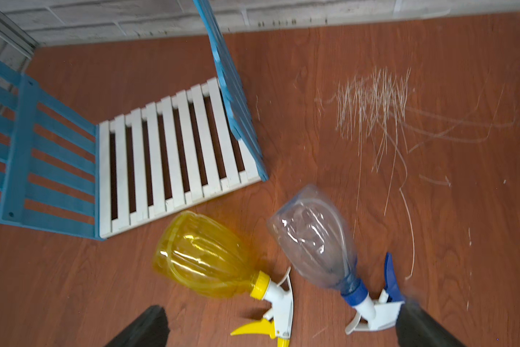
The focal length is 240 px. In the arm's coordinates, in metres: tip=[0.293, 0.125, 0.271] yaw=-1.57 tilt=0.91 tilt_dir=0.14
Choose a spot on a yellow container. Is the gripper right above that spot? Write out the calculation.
Yellow container: pixel (209, 257)
Where the gripper would land: (319, 305)
Error right in the picture ≈ -0.129 m
Error up in the picture ≈ 0.051 m
Picture right, in the arm's axes = (cos(yaw), sin(yaw)) = (cos(-1.57), sin(-1.57)) = (0.001, -1.000)
Picture up, in the arm's axes = (-sin(yaw), cos(yaw)) = (1.000, 0.001)
Move = error right · picture right + error up · picture up = -0.129 · (0.001, -1.000) + 0.051 · (1.000, 0.001) = (0.051, 0.129) m
Goal = tip + move = (0.293, 0.125) + (0.051, 0.129) = (0.344, 0.254) m
Length of the move = √(0.051² + 0.129²) = 0.139 m
Lined up (within 0.02 m)? 0.139 ≥ 0.02, so no
